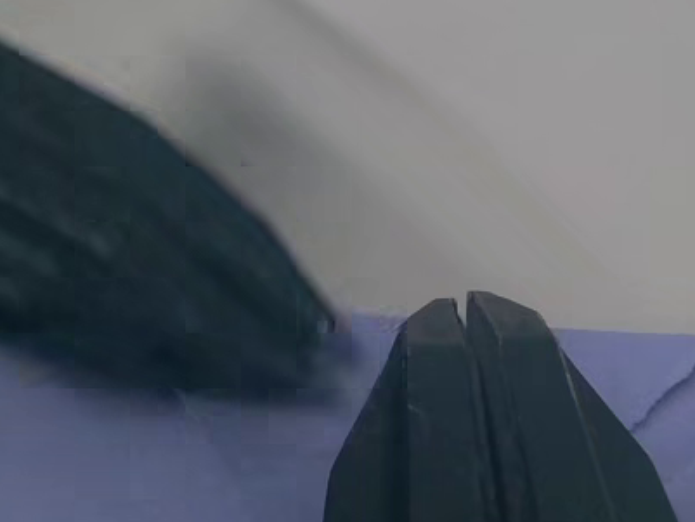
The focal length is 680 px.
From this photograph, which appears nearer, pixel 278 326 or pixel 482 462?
pixel 482 462

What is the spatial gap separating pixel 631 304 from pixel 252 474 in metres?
0.064

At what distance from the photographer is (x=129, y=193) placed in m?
0.089

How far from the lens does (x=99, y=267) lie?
0.085 meters

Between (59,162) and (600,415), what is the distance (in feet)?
0.235

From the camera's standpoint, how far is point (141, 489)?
0.305 ft

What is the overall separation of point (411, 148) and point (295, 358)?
6.0cm

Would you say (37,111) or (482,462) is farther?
(37,111)

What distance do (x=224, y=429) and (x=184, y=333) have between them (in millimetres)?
17

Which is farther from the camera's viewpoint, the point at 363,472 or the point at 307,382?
the point at 307,382

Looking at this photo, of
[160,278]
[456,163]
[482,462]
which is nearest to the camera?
[482,462]

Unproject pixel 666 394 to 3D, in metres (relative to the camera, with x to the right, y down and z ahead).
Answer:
(0.045, 0.019, 0.092)

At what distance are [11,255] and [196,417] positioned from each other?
0.032m

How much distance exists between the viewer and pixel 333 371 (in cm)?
10.1

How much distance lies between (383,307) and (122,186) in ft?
0.140

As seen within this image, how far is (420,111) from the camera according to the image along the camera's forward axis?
14.4 centimetres

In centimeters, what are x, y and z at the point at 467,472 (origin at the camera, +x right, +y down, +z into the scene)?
(1.1, 1.9, 6.1)

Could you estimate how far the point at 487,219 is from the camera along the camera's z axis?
121mm

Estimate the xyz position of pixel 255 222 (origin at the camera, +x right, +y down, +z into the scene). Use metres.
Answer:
(-0.013, -0.005, 0.098)

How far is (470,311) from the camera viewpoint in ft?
0.285

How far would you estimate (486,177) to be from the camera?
0.423 ft

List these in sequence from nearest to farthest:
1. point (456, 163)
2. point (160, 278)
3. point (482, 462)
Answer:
1. point (482, 462)
2. point (160, 278)
3. point (456, 163)

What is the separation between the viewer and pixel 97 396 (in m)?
0.100
